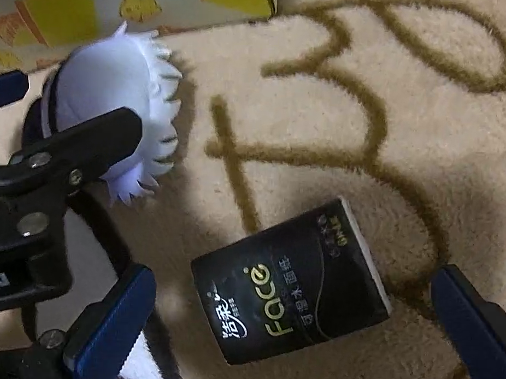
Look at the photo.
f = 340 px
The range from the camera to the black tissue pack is 10.7cm.
